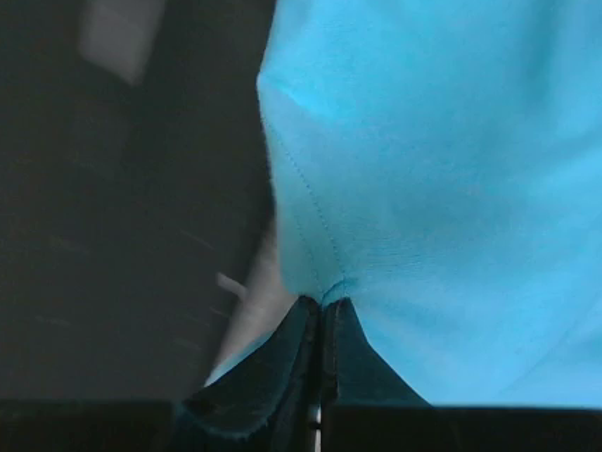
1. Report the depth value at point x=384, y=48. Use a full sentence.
The camera sees point x=384, y=48 at a depth of 165 millimetres.
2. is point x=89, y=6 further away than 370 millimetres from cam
no
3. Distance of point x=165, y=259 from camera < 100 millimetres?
no
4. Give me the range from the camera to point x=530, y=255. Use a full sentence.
Looking through the camera, point x=530, y=255 is about 187 millimetres away.
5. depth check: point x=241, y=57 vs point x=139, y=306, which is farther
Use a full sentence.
Of point x=241, y=57 and point x=139, y=306, the more distant from the viewpoint is point x=139, y=306.
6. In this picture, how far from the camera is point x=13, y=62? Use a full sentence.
The z-distance from the camera to point x=13, y=62 is 179 millimetres.
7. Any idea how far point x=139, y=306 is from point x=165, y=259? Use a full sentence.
The 3D distance between point x=139, y=306 and point x=165, y=259 comes to 23 millimetres.
